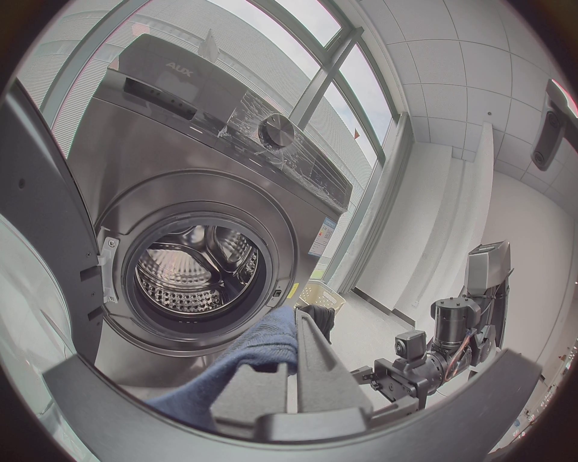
Report the depth difference of the spot at pixel (397, 277) with respect to the spot at pixel (249, 108). (in centimetres)
Answer: 157.8 centimetres
The spot at pixel (397, 277) from the spot at pixel (286, 289), distance (centimetres)?
Answer: 204.8 centimetres
What's the range from the camera to the spot at pixel (418, 315) (centimetres)?
Answer: 167.3 centimetres
